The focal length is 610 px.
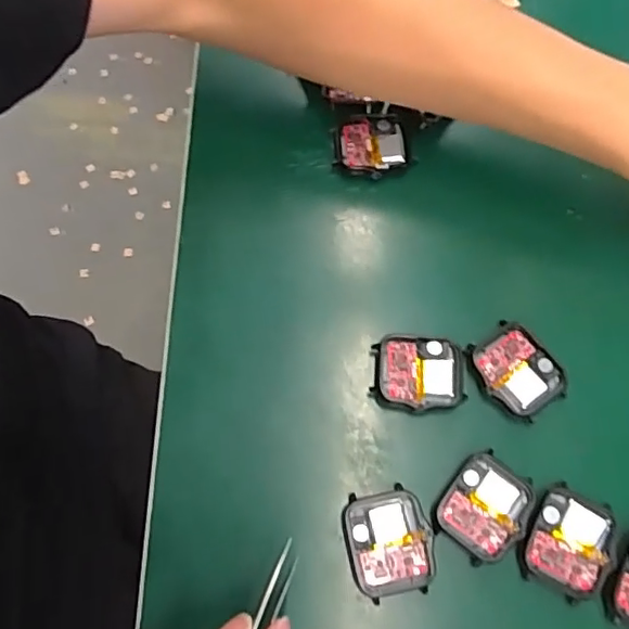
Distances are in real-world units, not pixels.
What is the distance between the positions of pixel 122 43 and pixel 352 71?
1.18 meters

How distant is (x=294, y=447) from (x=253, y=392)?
37 mm

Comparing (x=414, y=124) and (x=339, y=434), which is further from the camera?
(x=414, y=124)

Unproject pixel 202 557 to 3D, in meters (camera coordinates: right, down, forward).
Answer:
(-0.053, 0.116, 0.289)

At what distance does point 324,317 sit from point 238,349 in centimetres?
5.0

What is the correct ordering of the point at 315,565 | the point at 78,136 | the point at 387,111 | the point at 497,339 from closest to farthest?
the point at 315,565 → the point at 497,339 → the point at 387,111 → the point at 78,136

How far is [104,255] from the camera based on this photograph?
114.7 centimetres

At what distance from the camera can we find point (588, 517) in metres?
0.29

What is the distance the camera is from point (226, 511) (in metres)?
0.30

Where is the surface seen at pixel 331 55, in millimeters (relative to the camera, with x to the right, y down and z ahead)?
(8, -128, 300)

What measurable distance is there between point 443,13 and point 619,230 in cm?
16.1

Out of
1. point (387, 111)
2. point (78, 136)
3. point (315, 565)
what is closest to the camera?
point (315, 565)

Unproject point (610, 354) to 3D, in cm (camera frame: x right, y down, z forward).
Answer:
(15.9, 2.1, 32.8)

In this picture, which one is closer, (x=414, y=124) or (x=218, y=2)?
(x=218, y=2)

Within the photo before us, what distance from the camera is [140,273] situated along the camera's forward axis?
114.1cm

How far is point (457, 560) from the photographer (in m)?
0.29

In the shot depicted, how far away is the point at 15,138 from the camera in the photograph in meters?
1.22

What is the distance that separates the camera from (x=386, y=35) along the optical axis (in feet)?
0.92

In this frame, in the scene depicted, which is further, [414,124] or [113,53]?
[113,53]

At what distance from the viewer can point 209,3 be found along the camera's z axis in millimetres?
290

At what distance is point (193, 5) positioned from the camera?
11.41 inches

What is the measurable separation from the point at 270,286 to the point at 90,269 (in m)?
0.89

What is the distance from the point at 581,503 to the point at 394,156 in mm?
210
